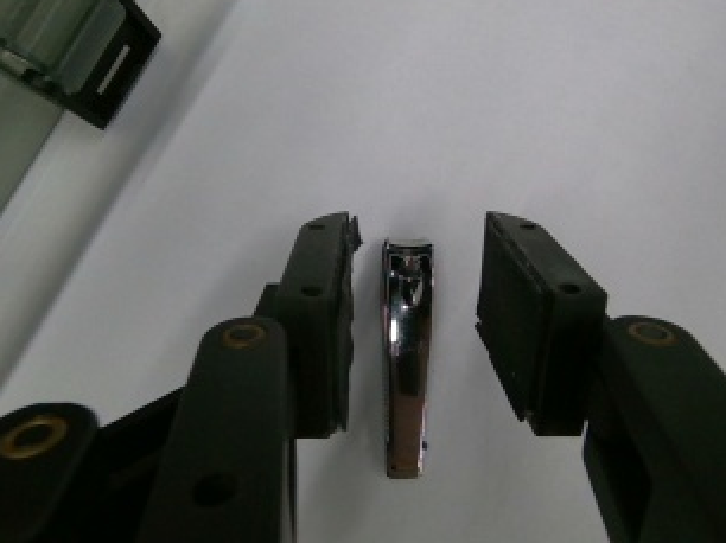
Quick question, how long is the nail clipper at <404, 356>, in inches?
2.2 in

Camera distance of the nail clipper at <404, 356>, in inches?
4.7 in

